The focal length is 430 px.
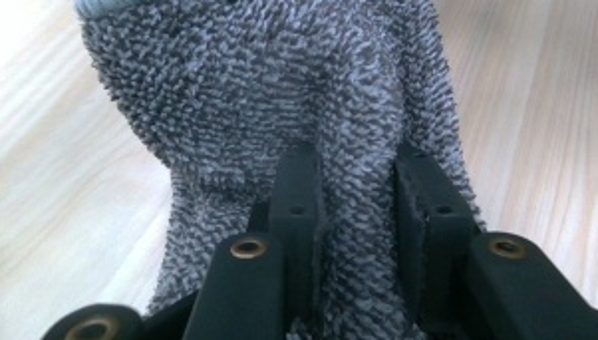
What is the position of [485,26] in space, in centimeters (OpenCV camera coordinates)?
(10.1, -7.7, 22.6)

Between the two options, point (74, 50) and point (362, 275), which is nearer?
point (362, 275)

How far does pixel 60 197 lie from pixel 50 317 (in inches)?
1.62

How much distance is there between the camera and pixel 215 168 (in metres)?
0.096

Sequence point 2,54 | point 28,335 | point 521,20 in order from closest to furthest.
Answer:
point 28,335 → point 2,54 → point 521,20

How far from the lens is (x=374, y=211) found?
0.085 meters

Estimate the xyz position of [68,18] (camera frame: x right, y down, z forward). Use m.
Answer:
(-0.101, -0.067, 0.190)

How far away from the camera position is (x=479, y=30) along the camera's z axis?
0.224m

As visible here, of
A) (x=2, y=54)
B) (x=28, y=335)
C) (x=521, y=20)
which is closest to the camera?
(x=28, y=335)

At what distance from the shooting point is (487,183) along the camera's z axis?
0.612 ft

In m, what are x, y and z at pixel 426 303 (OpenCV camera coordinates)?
(0.022, 0.023, 0.073)

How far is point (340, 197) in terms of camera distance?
0.280 feet

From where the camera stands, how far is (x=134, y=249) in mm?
156

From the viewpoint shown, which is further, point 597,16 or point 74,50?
point 597,16

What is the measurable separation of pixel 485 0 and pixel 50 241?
0.240m

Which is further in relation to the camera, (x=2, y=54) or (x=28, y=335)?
(x=2, y=54)

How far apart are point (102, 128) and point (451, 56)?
0.544ft

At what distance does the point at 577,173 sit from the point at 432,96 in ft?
0.460

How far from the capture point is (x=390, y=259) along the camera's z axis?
82 millimetres

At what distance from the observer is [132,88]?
0.086 meters

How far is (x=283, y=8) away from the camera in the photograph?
84 mm

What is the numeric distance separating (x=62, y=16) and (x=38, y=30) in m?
0.012

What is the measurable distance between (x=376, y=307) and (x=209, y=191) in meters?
0.044
